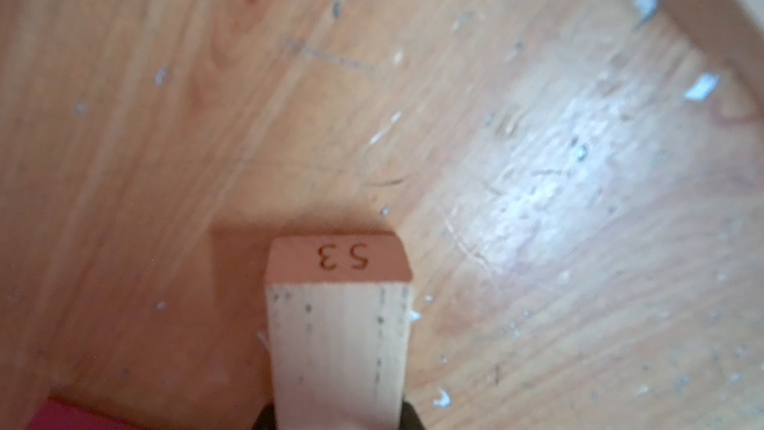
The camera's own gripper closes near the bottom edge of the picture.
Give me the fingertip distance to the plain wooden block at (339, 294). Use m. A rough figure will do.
Around 0.05 m.
